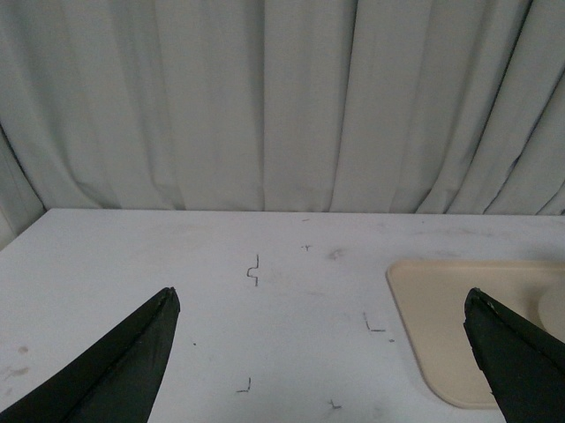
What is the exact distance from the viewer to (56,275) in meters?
0.49

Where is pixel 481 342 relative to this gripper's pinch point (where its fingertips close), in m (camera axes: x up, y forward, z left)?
(-0.012, -0.009, -0.044)

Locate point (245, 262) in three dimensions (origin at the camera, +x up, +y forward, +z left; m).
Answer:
(-0.067, 0.519, 0.053)

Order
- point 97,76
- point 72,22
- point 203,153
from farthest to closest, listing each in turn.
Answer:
point 203,153 → point 97,76 → point 72,22

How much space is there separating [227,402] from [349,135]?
38.8cm

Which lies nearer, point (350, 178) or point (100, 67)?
point (100, 67)

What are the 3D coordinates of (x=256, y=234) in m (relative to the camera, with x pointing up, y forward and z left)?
(-0.030, 0.580, 0.042)

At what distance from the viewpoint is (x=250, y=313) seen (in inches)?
16.93

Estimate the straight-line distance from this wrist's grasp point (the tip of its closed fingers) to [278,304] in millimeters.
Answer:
354

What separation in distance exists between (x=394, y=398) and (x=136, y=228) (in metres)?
0.47

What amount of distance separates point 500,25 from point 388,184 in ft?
0.85

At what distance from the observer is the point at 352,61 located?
466 mm

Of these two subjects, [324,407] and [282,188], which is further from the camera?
[282,188]

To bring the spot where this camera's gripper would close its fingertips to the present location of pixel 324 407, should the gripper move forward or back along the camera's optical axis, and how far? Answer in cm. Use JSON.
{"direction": "forward", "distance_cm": 22.5}

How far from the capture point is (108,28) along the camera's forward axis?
44.1 centimetres

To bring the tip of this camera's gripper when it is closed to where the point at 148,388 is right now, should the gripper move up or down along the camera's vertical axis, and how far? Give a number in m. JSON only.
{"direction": "down", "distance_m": 0.020}

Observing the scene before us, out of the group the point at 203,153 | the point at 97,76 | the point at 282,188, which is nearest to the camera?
the point at 97,76

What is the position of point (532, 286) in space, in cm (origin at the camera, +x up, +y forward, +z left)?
(-9.7, 47.9, -34.4)

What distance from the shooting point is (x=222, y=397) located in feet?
1.10

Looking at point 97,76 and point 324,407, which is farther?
point 97,76

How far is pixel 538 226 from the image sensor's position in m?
0.62

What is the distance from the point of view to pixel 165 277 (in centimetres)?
48.8

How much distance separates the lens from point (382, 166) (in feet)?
1.85

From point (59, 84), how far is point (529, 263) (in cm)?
72.7

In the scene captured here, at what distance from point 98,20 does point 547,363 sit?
539 millimetres

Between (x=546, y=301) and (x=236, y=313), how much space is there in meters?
0.40

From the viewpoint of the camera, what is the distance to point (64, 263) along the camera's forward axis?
51.2 centimetres
